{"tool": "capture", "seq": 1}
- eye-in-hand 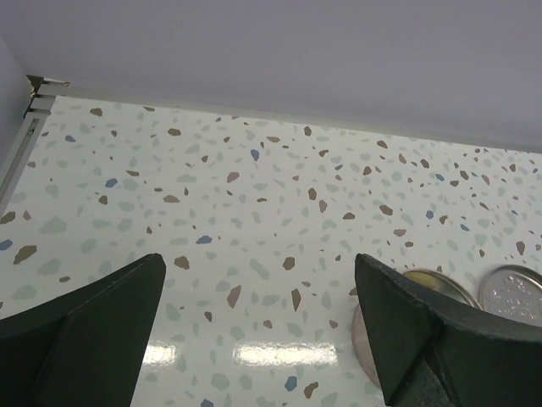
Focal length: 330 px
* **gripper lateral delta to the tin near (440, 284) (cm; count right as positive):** +20.4
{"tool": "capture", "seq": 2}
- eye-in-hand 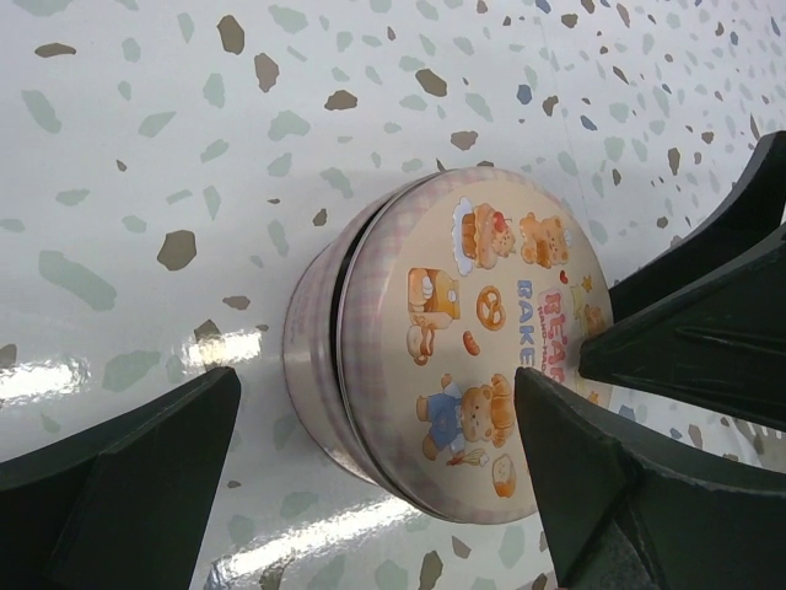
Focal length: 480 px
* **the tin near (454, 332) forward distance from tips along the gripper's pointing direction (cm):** 1.8
